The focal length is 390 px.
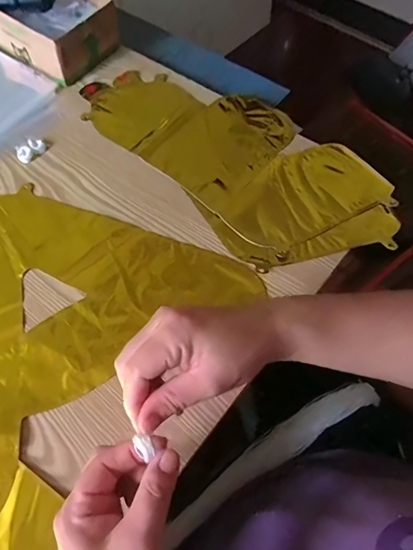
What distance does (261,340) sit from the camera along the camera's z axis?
25.7 centimetres

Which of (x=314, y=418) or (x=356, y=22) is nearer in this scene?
(x=314, y=418)

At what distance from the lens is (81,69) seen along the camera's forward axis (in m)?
0.593

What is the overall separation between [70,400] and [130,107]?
0.413 meters

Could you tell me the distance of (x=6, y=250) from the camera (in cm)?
44.4

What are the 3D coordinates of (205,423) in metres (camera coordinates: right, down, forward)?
(-0.003, 0.141, 0.365)

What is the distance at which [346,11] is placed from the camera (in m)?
2.223

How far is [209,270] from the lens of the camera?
1.468 feet

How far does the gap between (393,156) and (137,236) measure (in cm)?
78.3

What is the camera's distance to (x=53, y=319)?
1.330ft

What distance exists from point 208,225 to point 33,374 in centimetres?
26.2

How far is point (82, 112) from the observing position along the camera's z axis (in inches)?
22.29

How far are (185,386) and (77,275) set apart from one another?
23.6cm

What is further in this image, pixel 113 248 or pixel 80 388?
pixel 113 248

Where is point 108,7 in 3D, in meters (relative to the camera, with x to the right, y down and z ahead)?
(-0.151, -0.402, 0.597)

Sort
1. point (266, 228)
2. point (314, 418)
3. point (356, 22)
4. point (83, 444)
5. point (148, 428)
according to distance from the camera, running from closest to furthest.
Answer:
point (148, 428) < point (83, 444) < point (266, 228) < point (314, 418) < point (356, 22)

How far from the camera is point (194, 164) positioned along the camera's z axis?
0.523m

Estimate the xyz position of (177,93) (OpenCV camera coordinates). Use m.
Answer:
(-0.046, -0.265, 0.587)

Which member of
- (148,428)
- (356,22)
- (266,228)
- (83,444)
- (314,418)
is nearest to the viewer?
(148,428)

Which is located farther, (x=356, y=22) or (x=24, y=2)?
(x=356, y=22)

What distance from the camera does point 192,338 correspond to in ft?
0.807

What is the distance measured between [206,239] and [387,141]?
0.733 m

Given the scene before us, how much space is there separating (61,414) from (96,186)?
0.290 metres
